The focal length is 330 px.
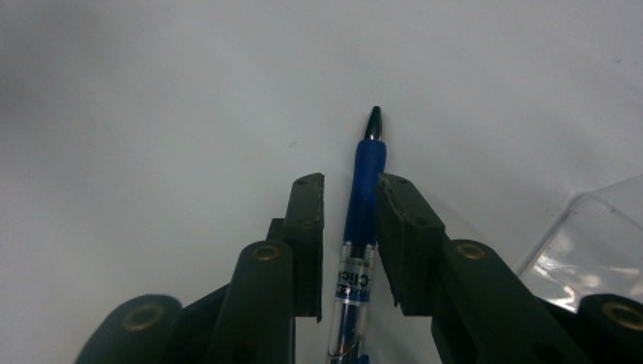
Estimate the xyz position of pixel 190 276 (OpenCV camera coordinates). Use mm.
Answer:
(-50, 37, 127)

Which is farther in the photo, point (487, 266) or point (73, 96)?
point (73, 96)

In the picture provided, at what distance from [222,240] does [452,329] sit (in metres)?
0.093

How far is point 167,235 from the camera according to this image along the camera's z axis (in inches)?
5.19

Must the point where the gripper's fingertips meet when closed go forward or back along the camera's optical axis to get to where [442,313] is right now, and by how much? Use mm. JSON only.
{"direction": "back", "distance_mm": 45}

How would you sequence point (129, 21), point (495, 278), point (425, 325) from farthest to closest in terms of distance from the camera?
point (129, 21), point (425, 325), point (495, 278)

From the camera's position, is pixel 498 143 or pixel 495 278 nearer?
pixel 495 278

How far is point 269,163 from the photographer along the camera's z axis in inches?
5.33

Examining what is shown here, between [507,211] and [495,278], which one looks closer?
[495,278]

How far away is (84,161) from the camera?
143 mm

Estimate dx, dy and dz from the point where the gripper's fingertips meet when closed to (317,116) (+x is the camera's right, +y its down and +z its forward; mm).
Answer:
(-10, -34, 26)

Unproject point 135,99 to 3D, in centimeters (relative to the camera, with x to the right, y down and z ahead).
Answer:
(-8.4, -3.7, 14.9)

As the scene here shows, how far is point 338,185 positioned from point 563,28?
11.6cm

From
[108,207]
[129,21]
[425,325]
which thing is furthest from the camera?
[129,21]

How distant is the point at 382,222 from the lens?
8.8 centimetres

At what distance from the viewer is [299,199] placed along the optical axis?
8.5 centimetres

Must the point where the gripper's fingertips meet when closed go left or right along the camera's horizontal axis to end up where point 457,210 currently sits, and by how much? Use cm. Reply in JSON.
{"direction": "right", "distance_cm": 4.2}

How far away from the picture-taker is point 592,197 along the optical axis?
121 millimetres

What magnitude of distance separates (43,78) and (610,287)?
0.251 metres

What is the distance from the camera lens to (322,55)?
0.477 ft

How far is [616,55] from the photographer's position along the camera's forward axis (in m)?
0.133

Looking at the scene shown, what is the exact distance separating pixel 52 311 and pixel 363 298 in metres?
0.121

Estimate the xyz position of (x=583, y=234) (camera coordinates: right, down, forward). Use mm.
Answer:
(94, 19, 118)

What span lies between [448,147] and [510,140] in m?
0.024

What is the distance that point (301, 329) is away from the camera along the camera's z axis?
118 mm

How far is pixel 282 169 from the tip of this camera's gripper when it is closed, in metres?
0.035

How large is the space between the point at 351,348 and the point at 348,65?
0.111 meters
